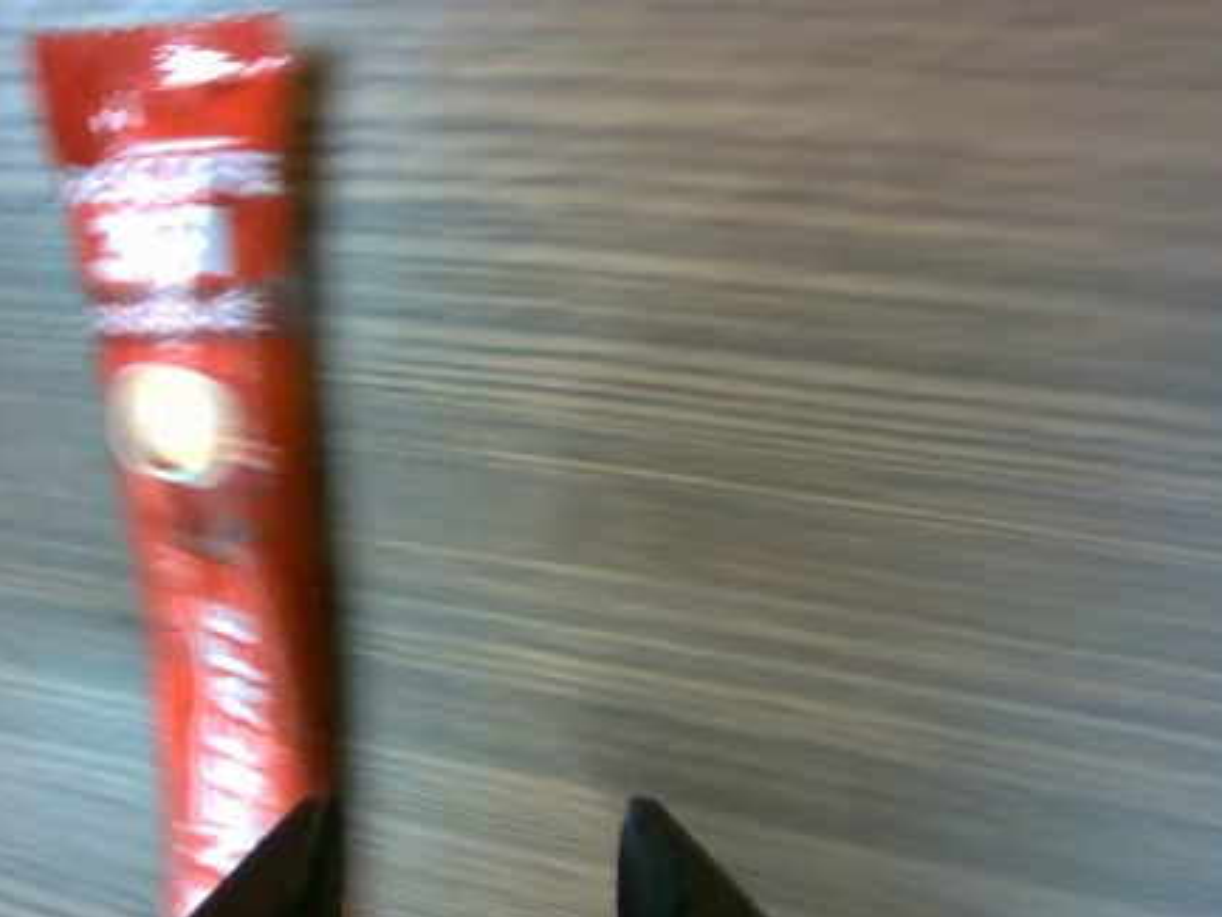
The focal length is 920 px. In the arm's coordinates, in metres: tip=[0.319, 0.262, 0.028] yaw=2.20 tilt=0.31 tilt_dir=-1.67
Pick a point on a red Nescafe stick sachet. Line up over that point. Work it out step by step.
Red Nescafe stick sachet: pixel (165, 94)
Spot straight below the gripper: (544, 683)
Offset right in the picture ~ -0.049 m
Offset up in the picture ~ 0.080 m
Picture right, in the arm's axes = (cos(yaw), sin(yaw)) = (cos(2.20), sin(2.20)) = (-0.589, 0.808)
Picture up, in the arm's axes = (-sin(yaw), cos(yaw)) = (-0.808, -0.589)
Move = offset right * picture right + offset up * picture up = -0.049 * (-0.589, 0.808) + 0.080 * (-0.808, -0.589) = (-0.036, -0.087) m
Target = tip + move = (0.319, 0.262) + (-0.036, -0.087) = (0.283, 0.175) m
Length of the move = sqrt((-0.036)**2 + (-0.087)**2) = 0.094 m
Lined up before the move (within 0.02 m)? 0.094 >= 0.02, so no
